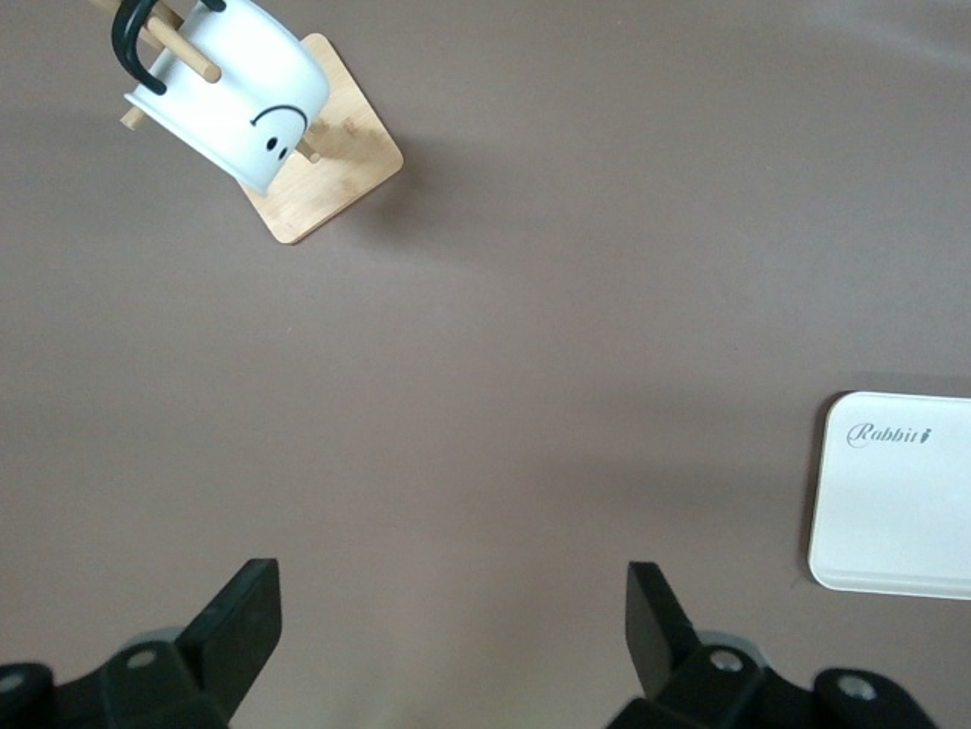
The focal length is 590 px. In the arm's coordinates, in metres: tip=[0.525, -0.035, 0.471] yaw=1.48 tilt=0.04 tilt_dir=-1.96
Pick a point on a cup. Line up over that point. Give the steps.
Cup: pixel (245, 120)
Where the gripper would land: (497, 394)
Offset right in the image ≈ -0.138 m
Offset up in the image ≈ 0.199 m
Image right, in the arm's axes = (cos(yaw), sin(yaw)) = (cos(1.48), sin(1.48)) = (0.091, 0.996)
Image up, in the arm's axes = (-sin(yaw), cos(yaw)) = (-0.996, 0.091)
Move = offset right × image right + offset up × image up = -0.138 × (0.091, 0.996) + 0.199 × (-0.996, 0.091) = (-0.211, -0.119) m
New position = tip + move = (0.525, -0.035) + (-0.211, -0.119) = (0.314, -0.154) m
Distance to move = √((-0.211)² + (-0.119)²) = 0.242 m
Lined up already (within 0.02 m)? 0.242 ≥ 0.02, so no
